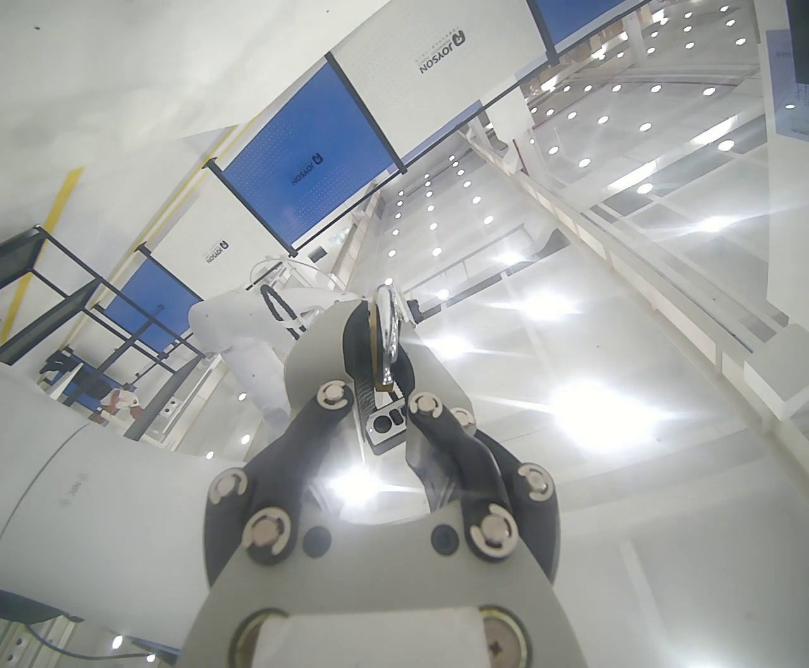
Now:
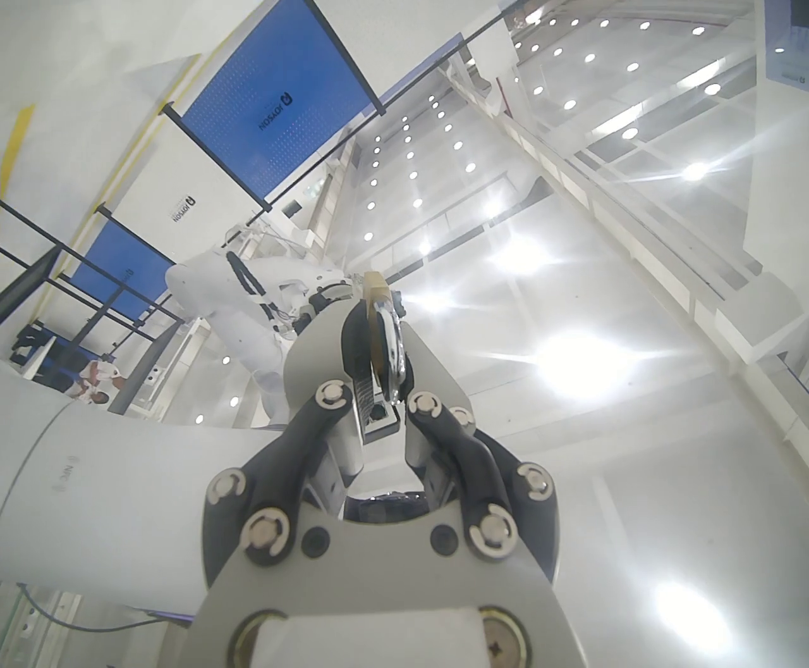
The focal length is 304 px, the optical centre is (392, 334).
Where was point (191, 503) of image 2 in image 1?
[187, 531]
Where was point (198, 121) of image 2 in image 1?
[237, 175]
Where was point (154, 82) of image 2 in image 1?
[200, 141]
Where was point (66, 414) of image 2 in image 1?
[81, 434]
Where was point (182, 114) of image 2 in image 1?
[223, 168]
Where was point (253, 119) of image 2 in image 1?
[287, 175]
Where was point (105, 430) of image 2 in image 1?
[117, 450]
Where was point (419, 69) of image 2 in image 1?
[439, 134]
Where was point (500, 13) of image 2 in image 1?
[516, 82]
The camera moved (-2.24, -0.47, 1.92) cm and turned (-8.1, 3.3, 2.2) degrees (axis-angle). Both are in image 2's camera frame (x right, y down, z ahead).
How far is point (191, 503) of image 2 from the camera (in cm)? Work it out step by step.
In image 1: (187, 531)
Lens distortion: too large to triangulate
Estimated depth ~ 37.9 cm
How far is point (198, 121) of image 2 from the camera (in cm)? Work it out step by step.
In image 1: (237, 175)
Lens distortion: too large to triangulate
Estimated depth ~ 258.6 cm
